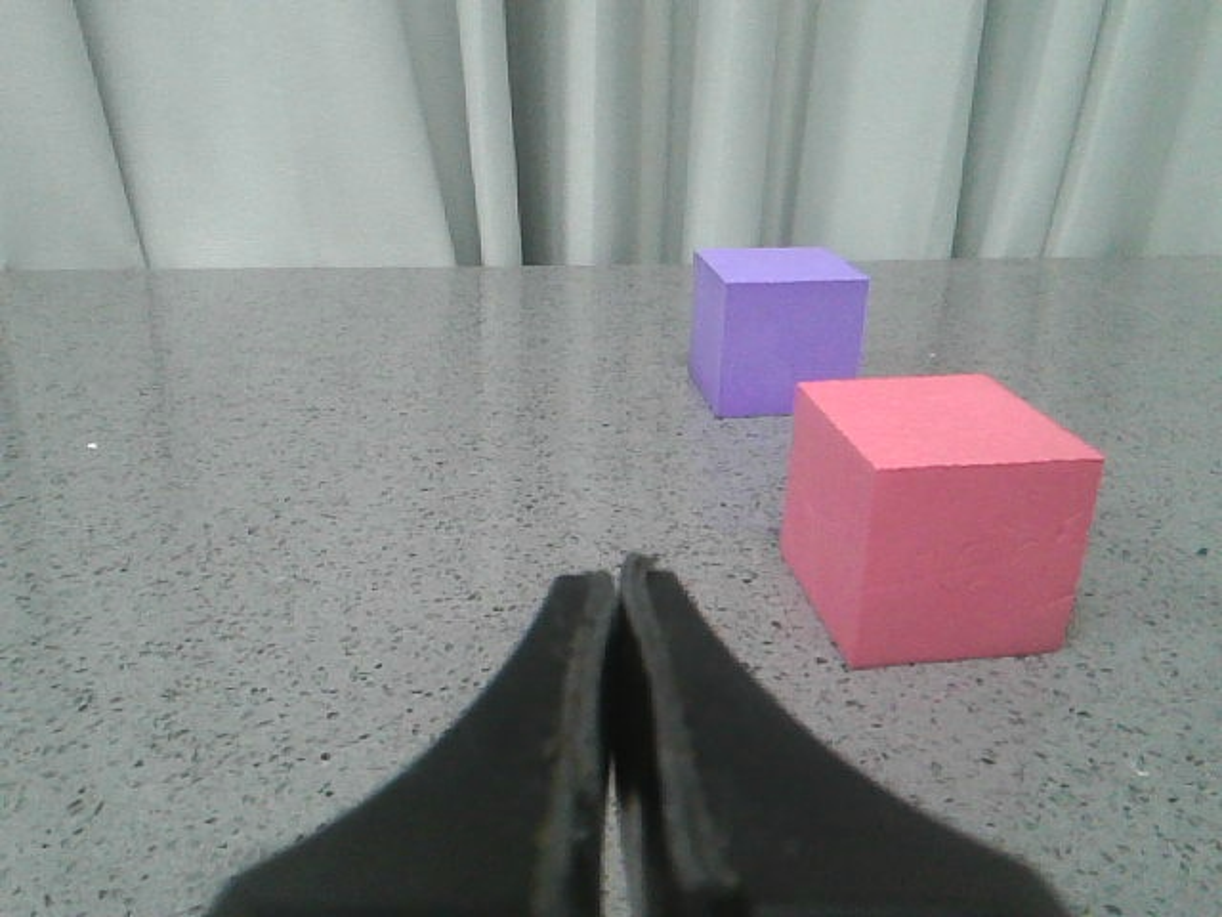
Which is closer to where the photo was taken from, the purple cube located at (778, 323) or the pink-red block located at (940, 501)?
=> The pink-red block
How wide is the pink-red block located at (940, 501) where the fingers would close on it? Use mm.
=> About 86 millimetres
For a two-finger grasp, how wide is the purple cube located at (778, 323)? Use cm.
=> About 7.7 centimetres
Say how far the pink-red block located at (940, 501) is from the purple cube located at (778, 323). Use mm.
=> About 166 millimetres
